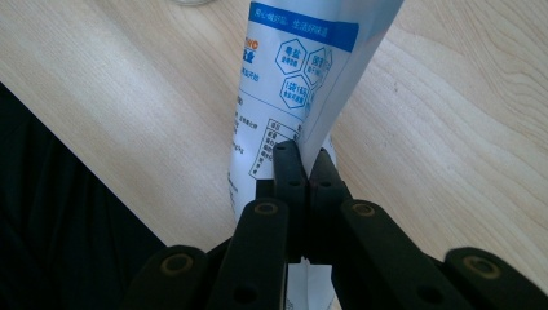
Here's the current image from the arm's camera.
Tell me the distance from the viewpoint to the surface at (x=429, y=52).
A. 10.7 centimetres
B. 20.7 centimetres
B
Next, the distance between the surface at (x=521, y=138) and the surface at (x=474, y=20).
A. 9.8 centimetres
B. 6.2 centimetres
A
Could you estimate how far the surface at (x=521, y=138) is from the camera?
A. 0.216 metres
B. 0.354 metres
A
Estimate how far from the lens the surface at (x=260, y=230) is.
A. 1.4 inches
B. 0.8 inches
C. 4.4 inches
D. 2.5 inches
D
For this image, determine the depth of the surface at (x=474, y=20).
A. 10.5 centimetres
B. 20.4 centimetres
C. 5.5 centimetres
B
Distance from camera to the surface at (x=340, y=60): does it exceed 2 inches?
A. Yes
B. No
A
